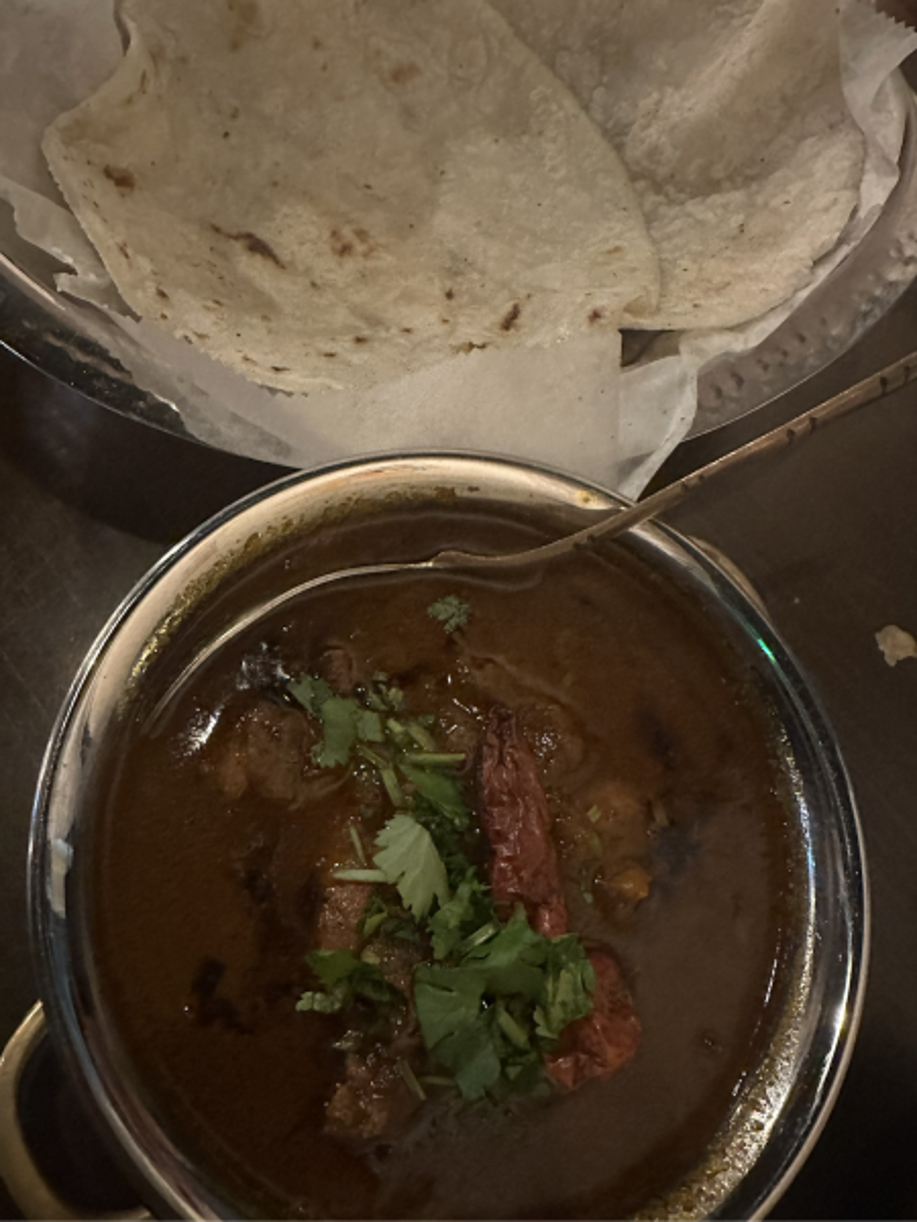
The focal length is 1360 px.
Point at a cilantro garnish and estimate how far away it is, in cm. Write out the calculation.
Position in the image: (441, 907)
Opposite edges: (359, 691), (514, 1090)
Apparent span = sqrt((514 - 359)^2 + (1090 - 691)^2) = 428 px
Actual span ≈ 7.1 cm
Depth = focal length * actual span / apparent span = 1360 * 7.1 / 428 = 22.6 cm
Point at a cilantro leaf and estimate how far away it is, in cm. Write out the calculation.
Position in the image: (457, 1027)
Opposite edges: (435, 968), (483, 1092)
Apparent span = sqrt((483 - 435)^2 + (1092 - 968)^2) = 133 px
Actual span ≈ 2.2 cm
Depth = focal length * actual span / apparent span = 1360 * 2.2 / 133 = 22.5 cm
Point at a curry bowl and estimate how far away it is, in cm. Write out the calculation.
Position in the image: (111, 876)
Opposite edges: (43, 785), (862, 962)
Apparent span = sqrt((862 - 43)^2 + (962 - 785)^2) = 838 px
Actual span ≈ 14.6 cm
Depth = focal length * actual span / apparent span = 1360 * 14.6 / 838 = 23.7 cm
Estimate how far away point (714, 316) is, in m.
0.257
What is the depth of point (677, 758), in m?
0.244
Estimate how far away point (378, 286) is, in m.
0.257
